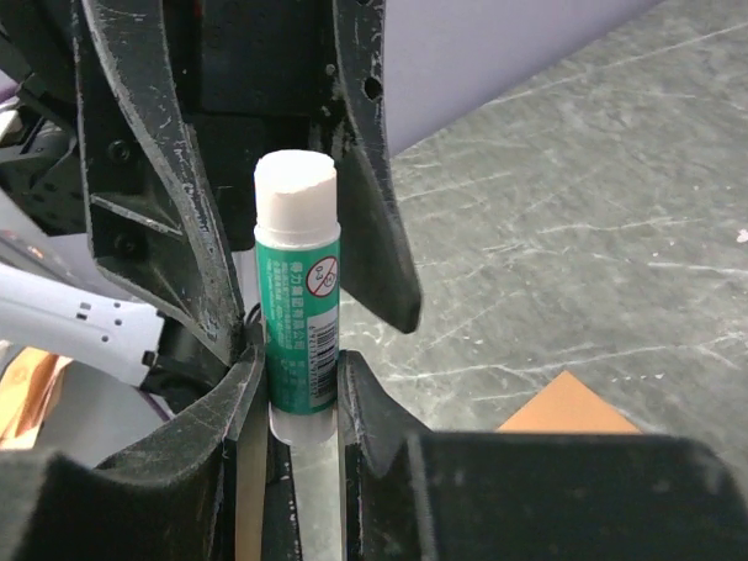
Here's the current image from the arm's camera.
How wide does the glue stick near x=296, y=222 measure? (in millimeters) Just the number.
18
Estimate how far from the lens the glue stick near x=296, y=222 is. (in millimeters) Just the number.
111
